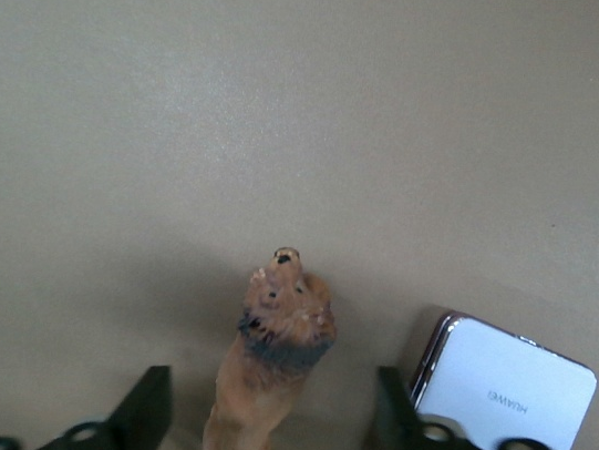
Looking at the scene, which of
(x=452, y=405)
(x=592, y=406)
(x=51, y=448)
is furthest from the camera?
(x=592, y=406)

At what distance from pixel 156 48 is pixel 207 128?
4.1cm

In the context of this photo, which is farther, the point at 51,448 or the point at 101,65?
the point at 101,65

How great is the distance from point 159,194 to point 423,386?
5.41 inches

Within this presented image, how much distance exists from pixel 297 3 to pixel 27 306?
177 mm

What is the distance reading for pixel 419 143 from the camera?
19.2cm

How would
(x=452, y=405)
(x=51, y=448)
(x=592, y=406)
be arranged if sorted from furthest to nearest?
(x=592, y=406), (x=452, y=405), (x=51, y=448)

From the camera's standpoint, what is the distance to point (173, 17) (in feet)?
0.61

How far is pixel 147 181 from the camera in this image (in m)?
0.19

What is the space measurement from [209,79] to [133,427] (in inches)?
5.41

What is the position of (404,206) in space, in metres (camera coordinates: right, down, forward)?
(0.047, -0.008, 0.193)

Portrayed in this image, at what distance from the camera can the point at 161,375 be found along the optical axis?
146mm

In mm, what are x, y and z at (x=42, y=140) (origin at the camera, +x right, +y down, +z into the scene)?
(-111, -37, 184)

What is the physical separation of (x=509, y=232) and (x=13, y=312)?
0.732 feet

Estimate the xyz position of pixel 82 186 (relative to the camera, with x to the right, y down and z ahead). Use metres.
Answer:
(-0.094, -0.017, 0.186)

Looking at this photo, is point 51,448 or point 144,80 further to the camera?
point 144,80

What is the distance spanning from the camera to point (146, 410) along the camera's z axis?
13.2cm

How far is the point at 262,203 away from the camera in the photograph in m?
0.19

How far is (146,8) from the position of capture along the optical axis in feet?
0.60

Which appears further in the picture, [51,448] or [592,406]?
[592,406]

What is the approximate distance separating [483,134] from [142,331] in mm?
176

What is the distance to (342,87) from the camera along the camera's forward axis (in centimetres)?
19.0

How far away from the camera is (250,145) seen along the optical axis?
188 millimetres
